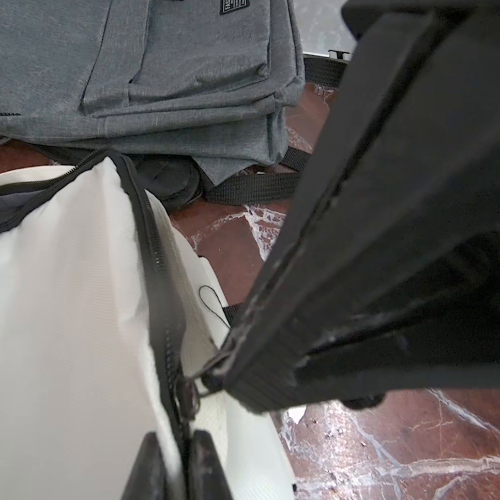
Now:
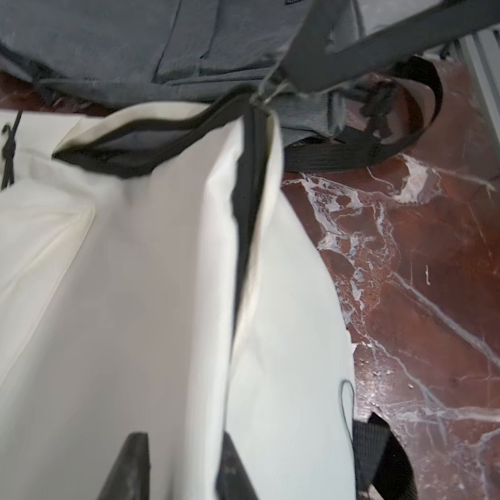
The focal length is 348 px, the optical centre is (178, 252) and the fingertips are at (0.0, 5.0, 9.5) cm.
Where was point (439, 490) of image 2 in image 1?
out of view
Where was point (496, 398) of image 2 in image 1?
[448, 446]
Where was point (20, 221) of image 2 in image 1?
out of view
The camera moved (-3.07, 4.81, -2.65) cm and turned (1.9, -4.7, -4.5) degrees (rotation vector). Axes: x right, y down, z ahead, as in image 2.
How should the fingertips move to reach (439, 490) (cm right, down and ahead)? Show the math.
Match in image 1: out of view, so can't triangulate
Depth ≈ 20.9 cm
Right of the camera ≈ 15.7 cm
Down from the camera ≈ 13.4 cm
Offset = (right, down, depth) - fingertips = (15.7, 13.4, 20.9) - (0.0, 5.0, 9.5) = (15.7, 8.4, 11.4) cm
Would closing now pinch that exact spot? no
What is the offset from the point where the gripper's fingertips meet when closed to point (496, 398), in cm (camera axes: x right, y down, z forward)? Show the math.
Match in image 1: (448, 446)
Lens distortion: small
Without the rotation = (448, 446) rotated by (-1.9, 4.7, 4.5) degrees = (485, 500)
Disparity in y = 500 - 398 = 102 px
Pixels from centre = 500 - 252 = 248 px
Depth = (focal length · move down - pixels from centre · move ahead) / disparity = (348 · 4.81 - 248 · (-2.65)) / 102 = (1673.88 - (-657.2)) / 102 = 2331.08 / 102 = 22.9 cm
Right of the camera ≈ 21.0 cm
Down from the camera ≈ 9.0 cm
Offset = (right, down, depth) - fingertips = (21.0, 9.0, 22.9) - (0.0, 5.0, 9.5) = (21.0, 4.0, 13.4) cm
Would closing now pinch that exact spot? no
